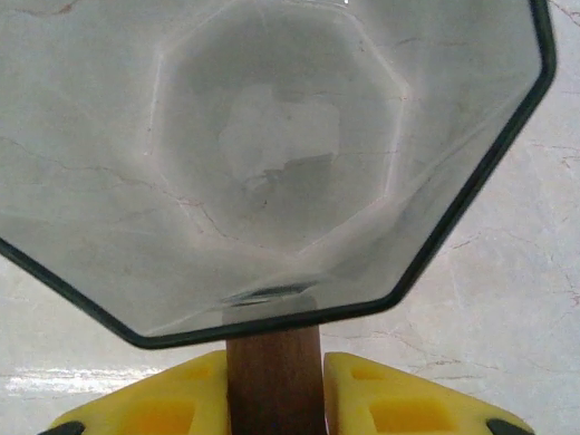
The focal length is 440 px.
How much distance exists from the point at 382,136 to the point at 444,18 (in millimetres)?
48

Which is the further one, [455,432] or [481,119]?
[481,119]

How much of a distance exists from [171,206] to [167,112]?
0.036 m

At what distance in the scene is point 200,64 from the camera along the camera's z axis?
0.161 m

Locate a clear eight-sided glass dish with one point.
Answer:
(253, 131)

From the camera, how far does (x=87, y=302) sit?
0.560ft

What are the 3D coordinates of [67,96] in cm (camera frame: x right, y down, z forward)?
(-8.5, -4.6, 16.2)

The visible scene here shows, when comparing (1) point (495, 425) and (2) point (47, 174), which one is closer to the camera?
(1) point (495, 425)

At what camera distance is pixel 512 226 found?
6.47 inches

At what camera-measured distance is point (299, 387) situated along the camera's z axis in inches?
3.01

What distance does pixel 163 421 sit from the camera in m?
0.072

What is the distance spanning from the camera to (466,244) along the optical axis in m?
0.165

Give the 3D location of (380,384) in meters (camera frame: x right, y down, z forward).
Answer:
(0.015, 0.028, 0.075)

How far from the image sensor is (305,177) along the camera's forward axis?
6.43 inches

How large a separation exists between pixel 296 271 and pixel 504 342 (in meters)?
0.082

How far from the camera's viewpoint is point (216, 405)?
0.068 m

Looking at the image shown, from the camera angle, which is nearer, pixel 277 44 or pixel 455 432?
pixel 455 432

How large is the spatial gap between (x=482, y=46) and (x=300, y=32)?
6.7 cm
